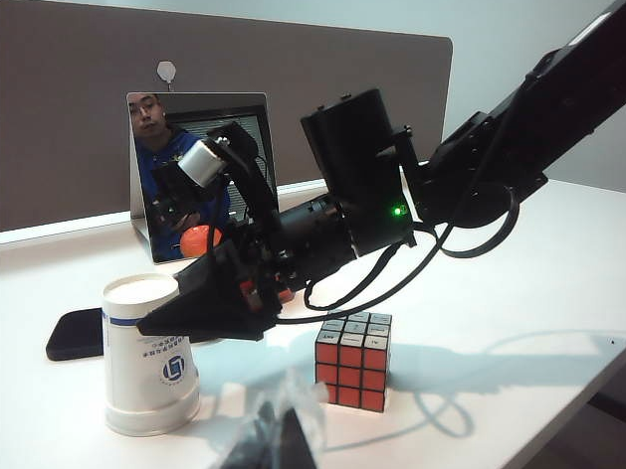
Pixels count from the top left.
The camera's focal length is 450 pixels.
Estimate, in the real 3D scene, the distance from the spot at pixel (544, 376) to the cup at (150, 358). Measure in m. Approx. 0.339 metres.
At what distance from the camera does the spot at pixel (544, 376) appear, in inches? Approx. 16.1 inches.
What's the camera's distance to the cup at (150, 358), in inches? Approx. 12.8 inches.
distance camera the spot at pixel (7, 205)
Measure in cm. Approx. 67.2 centimetres.
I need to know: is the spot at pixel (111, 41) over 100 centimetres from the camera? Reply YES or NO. NO.
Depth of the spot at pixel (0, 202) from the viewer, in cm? Approx. 66.5 centimetres.
